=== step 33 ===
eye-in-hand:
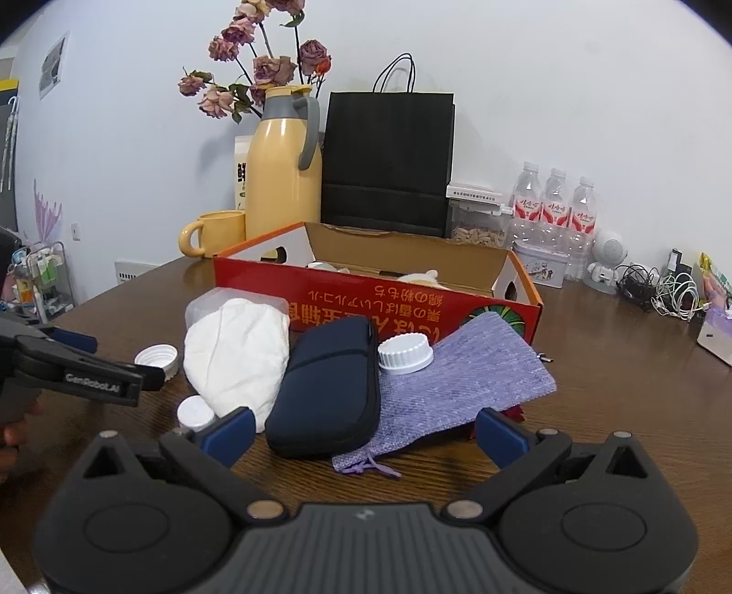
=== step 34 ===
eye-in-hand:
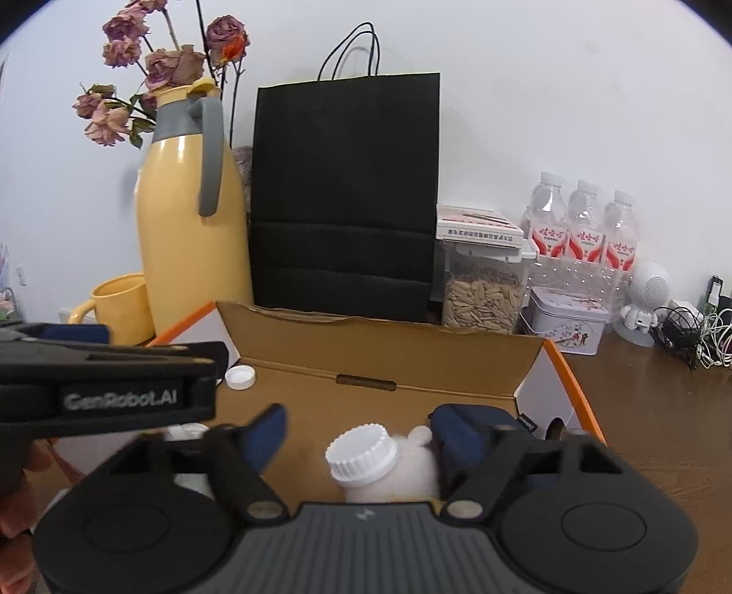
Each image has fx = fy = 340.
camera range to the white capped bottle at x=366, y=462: 16.8 cm
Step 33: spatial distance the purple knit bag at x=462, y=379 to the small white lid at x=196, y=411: 17.5 cm
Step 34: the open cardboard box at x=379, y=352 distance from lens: 31.0 cm
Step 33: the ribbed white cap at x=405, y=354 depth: 23.5 cm
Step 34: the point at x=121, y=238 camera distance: 64.3 cm
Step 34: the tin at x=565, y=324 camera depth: 37.5 cm
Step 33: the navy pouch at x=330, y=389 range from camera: 20.0 cm
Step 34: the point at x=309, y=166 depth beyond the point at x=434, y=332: 10.7 cm
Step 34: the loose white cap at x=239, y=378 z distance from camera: 30.9 cm
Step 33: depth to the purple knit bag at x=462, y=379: 19.9 cm
